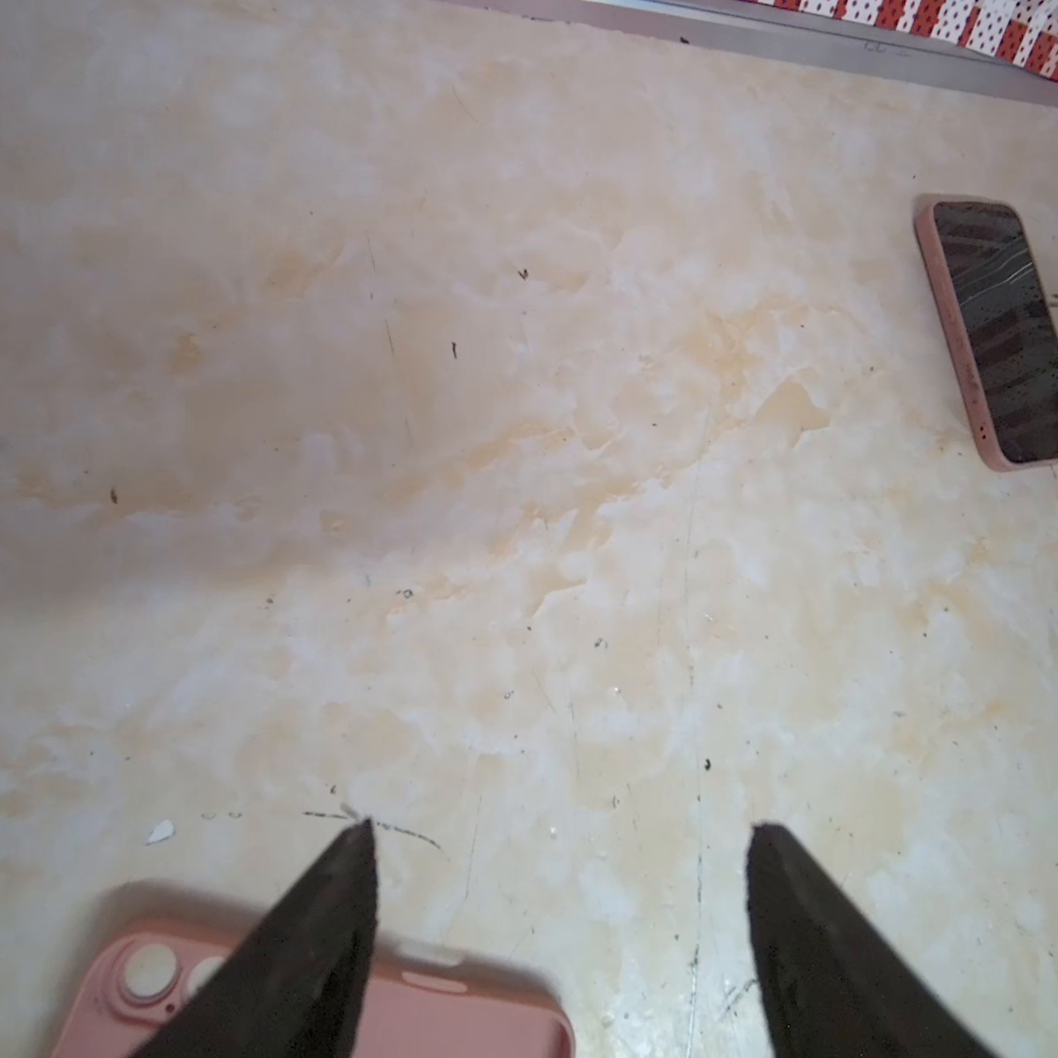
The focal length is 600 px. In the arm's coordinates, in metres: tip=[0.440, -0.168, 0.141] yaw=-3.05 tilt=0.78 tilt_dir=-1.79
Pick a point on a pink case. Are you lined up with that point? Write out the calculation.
Pink case: pixel (448, 1004)
Where the gripper would land if lowered vertically: (453, 774)
Error right in the image ≈ 0.001 m
Error up in the image ≈ -0.067 m
Image right, in the arm's axes = (cos(yaw), sin(yaw)) = (cos(-3.05), sin(-3.05)) = (-0.996, -0.091)
Image up, in the arm's axes = (-sin(yaw), cos(yaw)) = (0.091, -0.996)
Move = error right × image right + error up × image up = 0.001 × (-0.996, -0.091) + (-0.067) × (0.091, -0.996) = (-0.007, 0.067) m
New position = tip + move = (0.440, -0.168) + (-0.007, 0.067) = (0.433, -0.101) m
Length of the move = √((-0.007)² + 0.067²) = 0.067 m
Lined up (within 0.02 m)? 0.067 ≥ 0.02, so no
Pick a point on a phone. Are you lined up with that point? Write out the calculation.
Phone: pixel (1006, 350)
Where the gripper would land if lowered vertically: (453, 774)
Error right in the image ≈ 0.291 m
Error up in the image ≈ 0.195 m
Image right, in the arm's axes = (cos(yaw), sin(yaw)) = (cos(-3.05), sin(-3.05)) = (-0.996, -0.091)
Image up, in the arm's axes = (-sin(yaw), cos(yaw)) = (0.091, -0.996)
Move = error right × image right + error up × image up = 0.291 × (-0.996, -0.091) + 0.195 × (0.091, -0.996) = (-0.272, -0.221) m
New position = tip + move = (0.440, -0.168) + (-0.272, -0.221) = (0.168, -0.389) m
Length of the move = √((-0.272)² + (-0.221)²) = 0.350 m
Lined up (within 0.02 m)? 0.350 ≥ 0.02, so no
